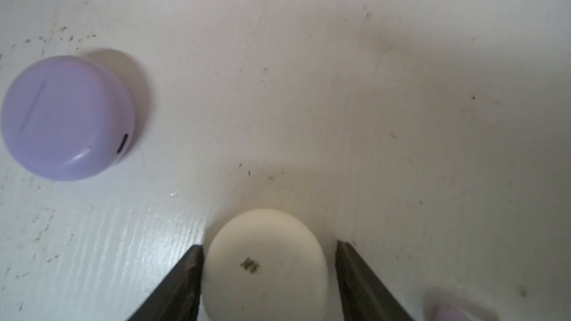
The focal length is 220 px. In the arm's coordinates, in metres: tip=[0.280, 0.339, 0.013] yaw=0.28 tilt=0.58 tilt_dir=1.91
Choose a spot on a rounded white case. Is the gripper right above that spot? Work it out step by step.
Rounded white case: pixel (264, 274)
Going straight down, the gripper lands at: (268, 258)
Error right in the image ≈ -0.001 m
Error up in the image ≈ 0.001 m
Image right, in the arm's axes = (cos(yaw), sin(yaw)) = (cos(0.28), sin(0.28)) = (0.961, 0.276)
Image up, in the arm's axes = (-sin(yaw), cos(yaw)) = (-0.276, 0.961)
Move = error right × image right + error up × image up = -0.001 × (0.961, 0.276) + 0.001 × (-0.276, 0.961) = (-0.001, 0.001) m
Target = tip + move = (0.280, 0.339) + (-0.001, 0.001) = (0.279, 0.340) m
Distance to move = √((-0.001)² + 0.001²) = 0.001 m
Lined up (within 0.02 m)? 0.001 < 0.02, so yes
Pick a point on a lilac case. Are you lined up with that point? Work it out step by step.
Lilac case: pixel (67, 116)
Going straight down, the gripper lands at: (268, 258)
Error right in the image ≈ -0.079 m
Error up in the image ≈ 0.054 m
Image right, in the arm's axes = (cos(yaw), sin(yaw)) = (cos(0.28), sin(0.28)) = (0.961, 0.276)
Image up, in the arm's axes = (-sin(yaw), cos(yaw)) = (-0.276, 0.961)
Move = error right × image right + error up × image up = -0.079 × (0.961, 0.276) + 0.054 × (-0.276, 0.961) = (-0.091, 0.030) m
Target = tip + move = (0.280, 0.339) + (-0.091, 0.030) = (0.189, 0.369) m
Distance to move = √((-0.091)² + 0.030²) = 0.096 m
Lined up (within 0.02 m)? 0.096 ≥ 0.02, so no
